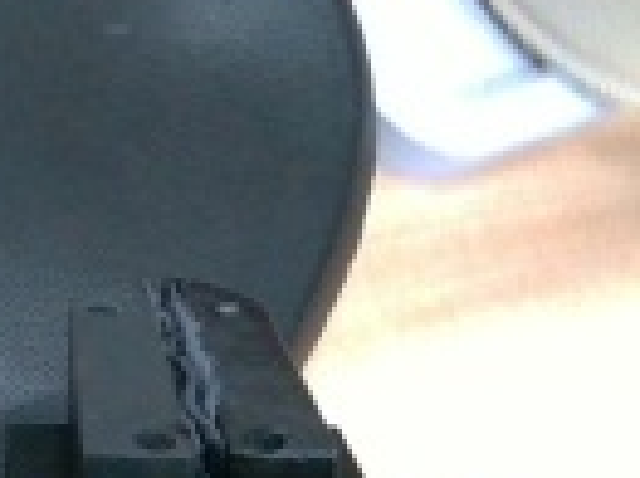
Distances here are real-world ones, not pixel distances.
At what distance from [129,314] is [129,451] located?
28mm

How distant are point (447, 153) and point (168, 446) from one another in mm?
108

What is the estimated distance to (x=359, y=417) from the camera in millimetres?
167

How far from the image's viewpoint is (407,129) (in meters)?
0.176

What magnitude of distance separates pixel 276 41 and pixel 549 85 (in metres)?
0.057

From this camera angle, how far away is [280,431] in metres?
0.083

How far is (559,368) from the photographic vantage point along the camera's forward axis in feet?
0.629

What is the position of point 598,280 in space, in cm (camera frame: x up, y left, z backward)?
(-0.8, -4.7, -20.3)

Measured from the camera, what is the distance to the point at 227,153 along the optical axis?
15.1cm

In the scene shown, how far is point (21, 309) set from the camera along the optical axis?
0.418 ft

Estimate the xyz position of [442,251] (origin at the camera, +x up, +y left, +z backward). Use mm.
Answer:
(-2, -19, -186)

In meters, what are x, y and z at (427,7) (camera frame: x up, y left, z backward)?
(0.038, -0.016, -0.188)

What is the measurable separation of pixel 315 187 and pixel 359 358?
31 millimetres

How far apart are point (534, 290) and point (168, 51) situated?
3.11 inches

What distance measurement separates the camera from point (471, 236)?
0.191 metres

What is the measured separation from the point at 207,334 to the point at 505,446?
9.4cm

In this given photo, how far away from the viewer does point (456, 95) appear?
184mm

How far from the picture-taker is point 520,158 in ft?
0.664
